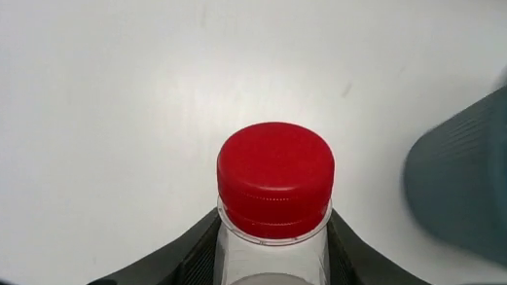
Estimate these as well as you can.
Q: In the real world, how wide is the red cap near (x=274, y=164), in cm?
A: 3.4 cm wide.
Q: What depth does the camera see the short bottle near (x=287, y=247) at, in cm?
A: The short bottle near (x=287, y=247) sits about 11.8 cm away.
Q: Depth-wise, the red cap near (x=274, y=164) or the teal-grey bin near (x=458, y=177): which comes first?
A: The red cap is nearer the lens.
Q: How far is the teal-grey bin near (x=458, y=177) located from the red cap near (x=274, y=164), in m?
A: My estimate is 0.264 m.
